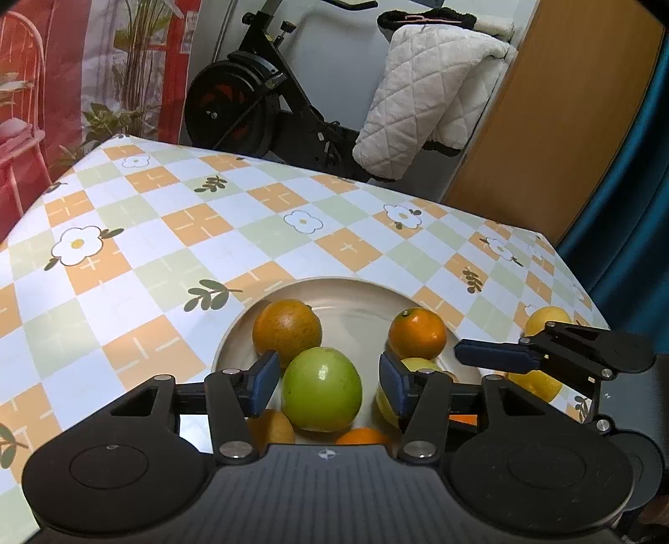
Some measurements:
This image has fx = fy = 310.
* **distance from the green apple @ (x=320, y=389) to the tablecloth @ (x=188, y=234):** 20.4 centimeters
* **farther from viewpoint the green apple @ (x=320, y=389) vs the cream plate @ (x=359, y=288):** The cream plate
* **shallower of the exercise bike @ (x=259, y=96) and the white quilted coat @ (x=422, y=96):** The white quilted coat
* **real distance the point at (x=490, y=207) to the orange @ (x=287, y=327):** 66.2 centimeters
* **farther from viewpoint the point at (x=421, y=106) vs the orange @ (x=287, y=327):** The point at (x=421, y=106)
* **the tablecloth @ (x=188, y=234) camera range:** 27.3 centimeters
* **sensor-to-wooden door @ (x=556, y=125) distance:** 47.3 centimeters
